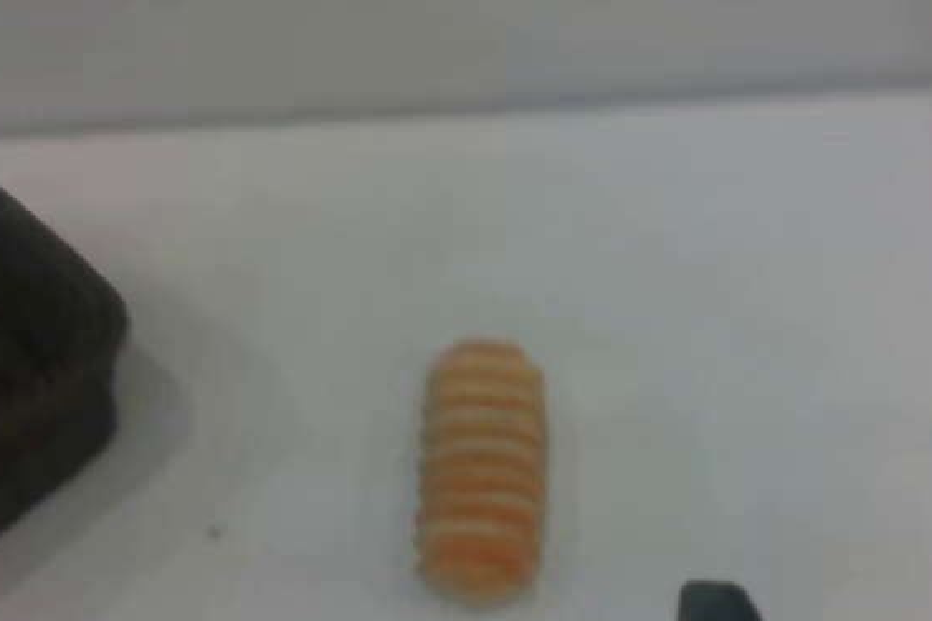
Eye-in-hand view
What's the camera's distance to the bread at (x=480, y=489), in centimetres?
46.8
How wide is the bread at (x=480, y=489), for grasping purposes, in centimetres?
6.2
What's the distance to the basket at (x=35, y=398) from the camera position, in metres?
0.478
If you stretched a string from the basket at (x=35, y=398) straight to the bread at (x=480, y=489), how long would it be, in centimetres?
21.4
